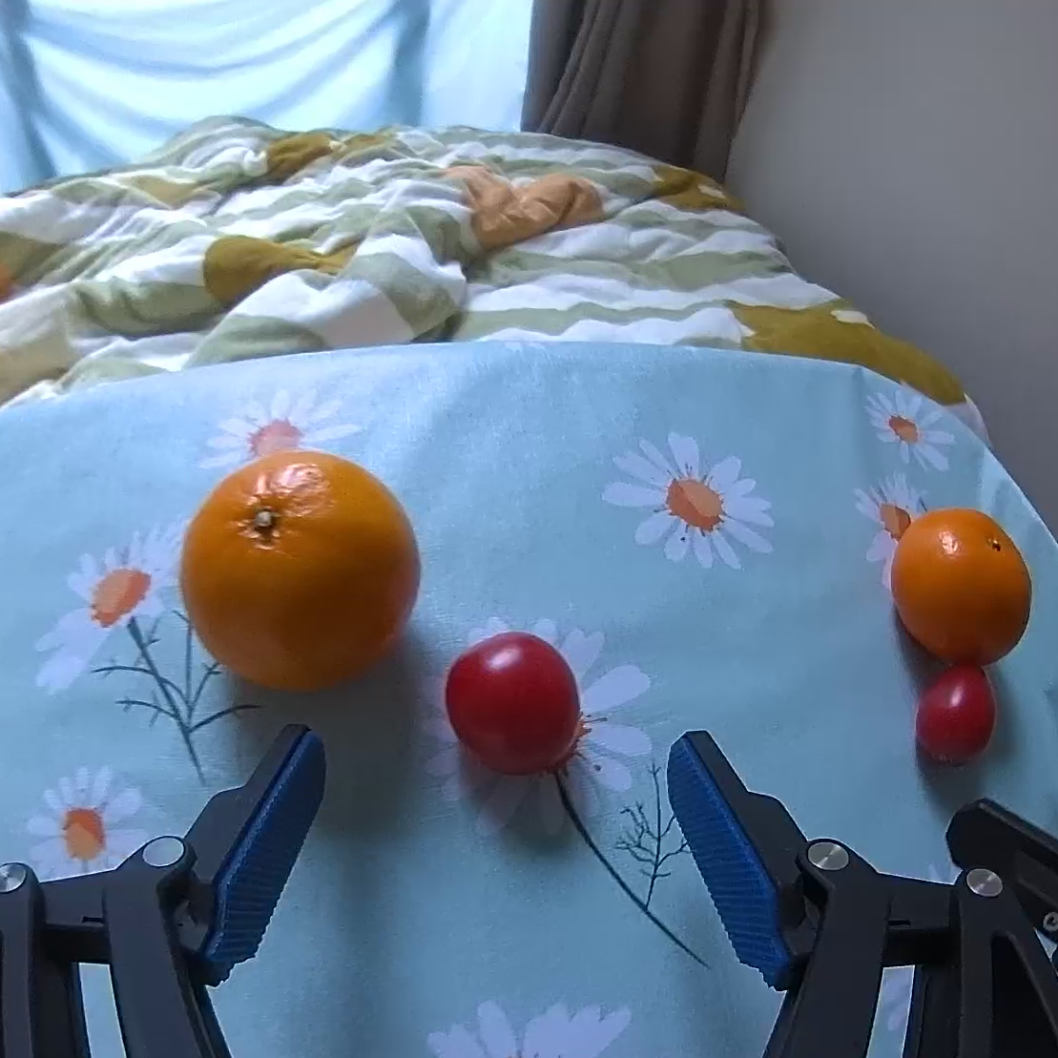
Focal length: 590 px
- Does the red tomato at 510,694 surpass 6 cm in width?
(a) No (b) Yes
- (a) No
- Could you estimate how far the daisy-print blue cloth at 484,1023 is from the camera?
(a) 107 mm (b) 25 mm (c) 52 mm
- (a) 107 mm
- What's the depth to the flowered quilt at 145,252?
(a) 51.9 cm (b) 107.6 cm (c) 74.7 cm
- (a) 51.9 cm
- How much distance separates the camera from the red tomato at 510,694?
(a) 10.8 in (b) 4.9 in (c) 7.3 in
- (b) 4.9 in
